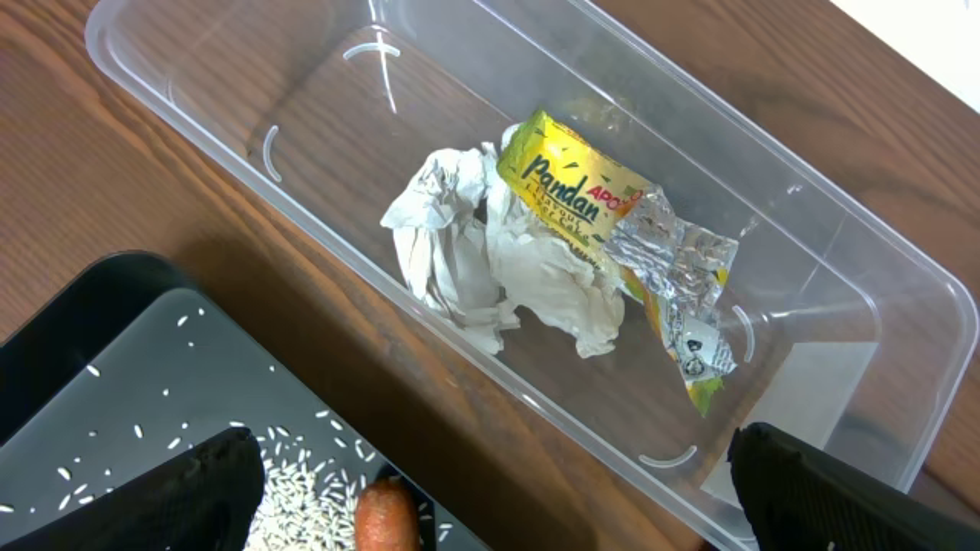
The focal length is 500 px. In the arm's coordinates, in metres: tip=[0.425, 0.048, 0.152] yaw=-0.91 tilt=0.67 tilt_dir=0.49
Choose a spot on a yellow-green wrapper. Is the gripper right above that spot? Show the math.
Yellow-green wrapper: at (590, 192)
Where the gripper would land: (448, 406)
Gap right in the picture ≈ 0.064 m
Gap up in the picture ≈ 0.102 m
Picture right, in the arm's axes = (cos(yaw), sin(yaw)) = (cos(-0.91), sin(-0.91)) = (0.614, -0.790)
Picture up, in the arm's axes = (-sin(yaw), cos(yaw)) = (0.790, 0.614)
Move = gap right × picture right + gap up × picture up = 0.064 × (0.614, -0.790) + 0.102 × (0.790, 0.614) = (0.120, 0.012) m
Target = tip + move = (0.425, 0.048) + (0.120, 0.012) = (0.545, 0.060) m
Length of the move = √(0.120² + 0.012²) = 0.121 m
Lined up (within 0.02 m)? 0.121 ≥ 0.02, so no
